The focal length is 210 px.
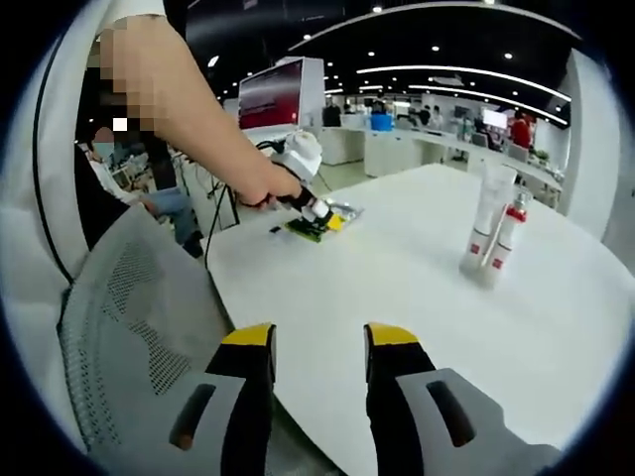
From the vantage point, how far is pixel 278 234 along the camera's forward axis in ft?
1.395

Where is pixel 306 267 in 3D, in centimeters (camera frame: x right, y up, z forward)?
(-2.1, -5.3, 33.5)

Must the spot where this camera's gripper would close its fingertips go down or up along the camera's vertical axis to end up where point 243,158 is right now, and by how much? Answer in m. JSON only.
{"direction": "up", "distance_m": 0.149}

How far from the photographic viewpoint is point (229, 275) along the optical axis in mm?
324

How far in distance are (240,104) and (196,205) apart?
1195 millimetres

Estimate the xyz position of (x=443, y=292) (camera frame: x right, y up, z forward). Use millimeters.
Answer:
(183, -86, 264)

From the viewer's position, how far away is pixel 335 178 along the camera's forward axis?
10.106 feet

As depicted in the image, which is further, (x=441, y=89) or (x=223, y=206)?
(x=441, y=89)

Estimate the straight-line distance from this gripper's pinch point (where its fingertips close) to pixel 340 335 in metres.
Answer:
0.117

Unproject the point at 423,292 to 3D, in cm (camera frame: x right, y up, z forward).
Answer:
(15.0, -8.4, 27.0)

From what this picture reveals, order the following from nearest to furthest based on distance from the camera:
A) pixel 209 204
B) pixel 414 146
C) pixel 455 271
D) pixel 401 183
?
pixel 455 271 → pixel 401 183 → pixel 209 204 → pixel 414 146

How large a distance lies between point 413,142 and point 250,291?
2696mm

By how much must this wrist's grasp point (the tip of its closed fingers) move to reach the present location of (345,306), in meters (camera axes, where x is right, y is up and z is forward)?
(0.023, -0.040, 0.135)

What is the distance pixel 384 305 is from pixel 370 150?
2.950m

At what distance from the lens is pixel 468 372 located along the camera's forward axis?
0.152m

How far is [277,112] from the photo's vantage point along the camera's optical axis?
569 millimetres

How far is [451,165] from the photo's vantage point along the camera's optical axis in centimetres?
364.9

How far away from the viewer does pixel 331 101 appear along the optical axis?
14.752 feet

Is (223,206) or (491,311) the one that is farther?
(223,206)

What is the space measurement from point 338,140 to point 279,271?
140.56 inches

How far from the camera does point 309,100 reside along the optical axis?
146.53 inches

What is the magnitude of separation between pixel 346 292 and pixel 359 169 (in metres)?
3.478

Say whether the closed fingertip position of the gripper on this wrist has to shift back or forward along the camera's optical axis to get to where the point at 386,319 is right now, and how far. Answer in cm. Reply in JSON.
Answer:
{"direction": "forward", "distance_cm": 11.1}

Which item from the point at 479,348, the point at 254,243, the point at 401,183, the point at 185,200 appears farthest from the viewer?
the point at 185,200

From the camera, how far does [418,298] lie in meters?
0.261

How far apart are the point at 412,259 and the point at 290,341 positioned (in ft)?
0.783

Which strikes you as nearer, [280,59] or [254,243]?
[254,243]
